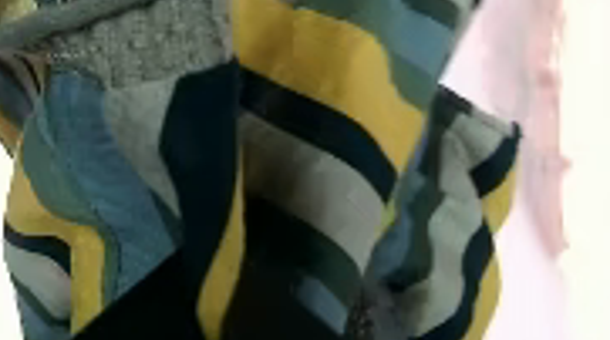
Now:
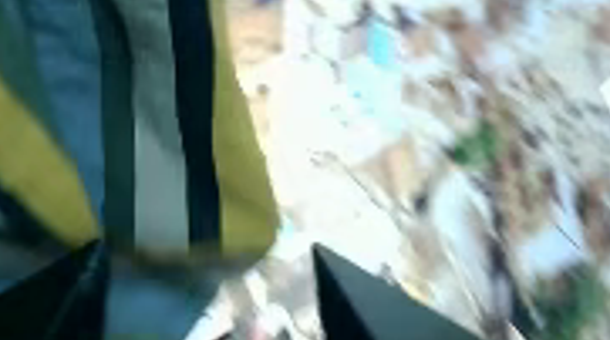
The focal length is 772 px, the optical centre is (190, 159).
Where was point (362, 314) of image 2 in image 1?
on the gripper
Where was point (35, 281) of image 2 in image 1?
on the gripper
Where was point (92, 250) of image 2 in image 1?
on the gripper
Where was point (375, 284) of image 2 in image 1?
on the gripper
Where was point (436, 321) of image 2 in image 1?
on the gripper
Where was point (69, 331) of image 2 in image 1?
on the gripper
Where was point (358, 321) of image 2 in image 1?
on the gripper
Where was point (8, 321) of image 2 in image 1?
on the gripper
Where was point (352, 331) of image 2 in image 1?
on the gripper
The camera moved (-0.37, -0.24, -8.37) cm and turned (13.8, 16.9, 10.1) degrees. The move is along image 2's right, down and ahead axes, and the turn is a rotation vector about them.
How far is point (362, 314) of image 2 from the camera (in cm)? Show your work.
Match in image 1: it moves with the camera, so can't triangulate
Depth ≈ 12.9 cm
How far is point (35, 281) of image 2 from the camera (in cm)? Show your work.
Match in image 1: it moves with the camera, so can't triangulate
Depth ≈ 13.9 cm
